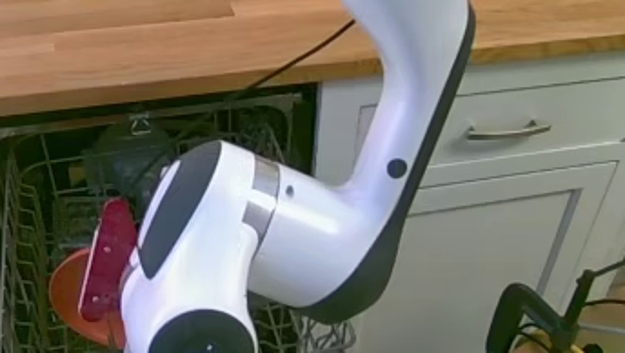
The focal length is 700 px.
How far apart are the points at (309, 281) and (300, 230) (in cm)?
3.8
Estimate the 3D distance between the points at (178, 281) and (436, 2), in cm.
23.5
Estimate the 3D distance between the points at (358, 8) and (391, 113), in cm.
9.1
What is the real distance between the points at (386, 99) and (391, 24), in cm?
8.8
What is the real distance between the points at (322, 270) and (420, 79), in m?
0.15
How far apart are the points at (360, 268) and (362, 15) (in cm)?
18.0
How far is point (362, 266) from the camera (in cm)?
49.5
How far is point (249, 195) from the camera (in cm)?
47.8
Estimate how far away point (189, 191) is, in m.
0.47
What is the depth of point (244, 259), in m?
0.47
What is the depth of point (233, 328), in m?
0.44
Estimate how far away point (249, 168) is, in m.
0.49
